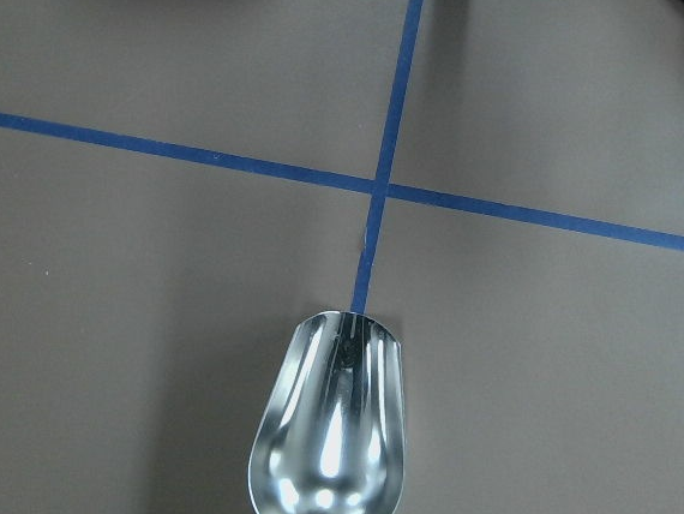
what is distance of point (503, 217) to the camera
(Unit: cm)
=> Estimated at 38.7 cm.
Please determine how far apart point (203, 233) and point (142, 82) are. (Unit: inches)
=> Roughly 4.6 in.
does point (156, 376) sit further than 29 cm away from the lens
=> yes
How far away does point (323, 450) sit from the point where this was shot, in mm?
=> Somewhere near 357 mm.
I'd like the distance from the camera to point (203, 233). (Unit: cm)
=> Around 39.4 cm.
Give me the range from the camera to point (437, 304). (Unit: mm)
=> The depth is 386 mm.
